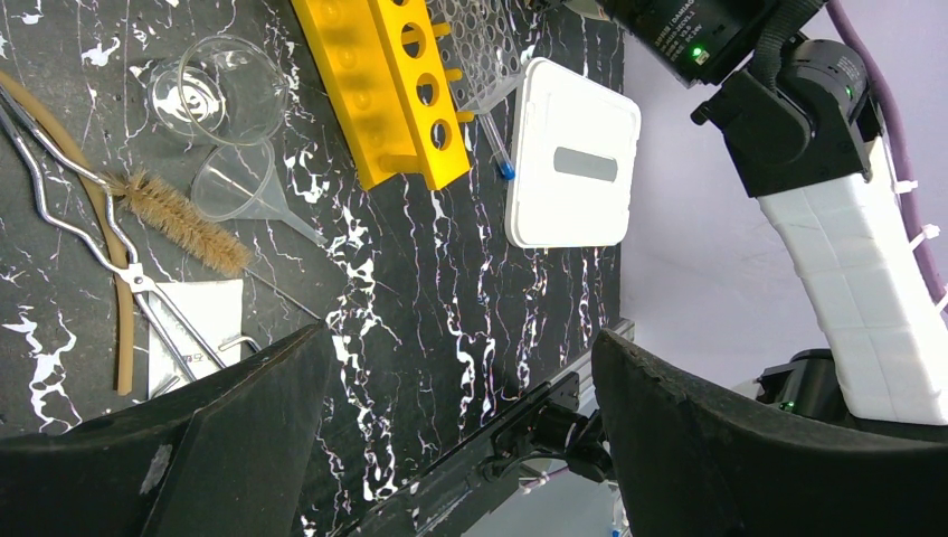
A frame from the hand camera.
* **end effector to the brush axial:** 13 cm
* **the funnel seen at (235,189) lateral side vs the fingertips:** left
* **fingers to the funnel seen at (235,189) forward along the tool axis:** 17 cm
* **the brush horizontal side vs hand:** left
